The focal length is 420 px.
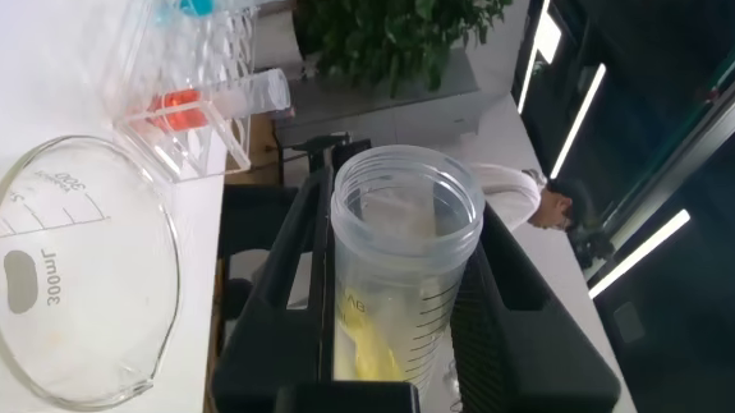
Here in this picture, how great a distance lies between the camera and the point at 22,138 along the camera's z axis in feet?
0.72

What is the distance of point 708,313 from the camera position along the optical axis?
3.72 meters

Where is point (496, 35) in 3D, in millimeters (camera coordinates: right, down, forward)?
(1105, -1469, 3566)

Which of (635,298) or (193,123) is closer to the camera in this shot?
(193,123)

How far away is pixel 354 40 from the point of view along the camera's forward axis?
8.998 feet

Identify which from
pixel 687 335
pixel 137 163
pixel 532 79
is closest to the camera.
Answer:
pixel 137 163

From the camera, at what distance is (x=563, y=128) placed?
5549 millimetres

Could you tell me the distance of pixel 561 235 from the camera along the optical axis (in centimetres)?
321.6

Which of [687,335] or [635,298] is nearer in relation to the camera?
[687,335]

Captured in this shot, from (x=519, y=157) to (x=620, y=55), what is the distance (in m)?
1.94

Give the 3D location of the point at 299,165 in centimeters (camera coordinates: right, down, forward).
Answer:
(-56.2, -33.7, 341.6)

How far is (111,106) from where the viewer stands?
0.30m

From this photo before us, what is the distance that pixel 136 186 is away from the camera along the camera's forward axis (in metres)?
0.32

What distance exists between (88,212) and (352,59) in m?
2.76

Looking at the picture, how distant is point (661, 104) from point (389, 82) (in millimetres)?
2739

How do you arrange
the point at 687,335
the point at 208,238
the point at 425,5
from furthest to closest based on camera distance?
the point at 687,335
the point at 425,5
the point at 208,238

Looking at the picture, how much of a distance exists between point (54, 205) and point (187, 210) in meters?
0.15

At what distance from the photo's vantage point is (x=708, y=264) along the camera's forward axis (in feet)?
12.20

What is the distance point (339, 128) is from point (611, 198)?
3248 millimetres

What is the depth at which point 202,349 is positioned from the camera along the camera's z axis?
37.0 centimetres

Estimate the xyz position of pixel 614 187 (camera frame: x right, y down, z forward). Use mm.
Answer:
(2732, -213, 4657)

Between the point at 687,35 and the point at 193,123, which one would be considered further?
the point at 687,35

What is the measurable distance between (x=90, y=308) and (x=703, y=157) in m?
4.59
